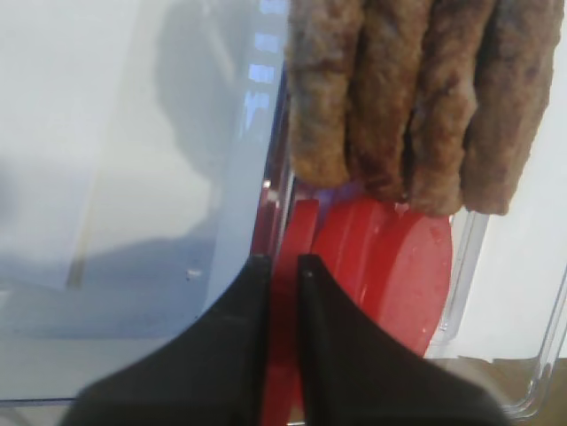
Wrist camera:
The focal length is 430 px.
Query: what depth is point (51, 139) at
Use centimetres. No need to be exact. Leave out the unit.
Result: 15
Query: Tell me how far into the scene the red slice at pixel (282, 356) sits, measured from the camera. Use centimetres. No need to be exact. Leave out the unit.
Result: 11
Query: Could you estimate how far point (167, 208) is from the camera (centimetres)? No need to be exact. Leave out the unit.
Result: 17
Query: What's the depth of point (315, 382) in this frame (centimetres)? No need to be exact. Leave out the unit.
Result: 7
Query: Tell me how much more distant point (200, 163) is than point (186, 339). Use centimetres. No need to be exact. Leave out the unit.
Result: 9
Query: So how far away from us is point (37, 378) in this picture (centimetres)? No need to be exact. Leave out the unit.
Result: 16
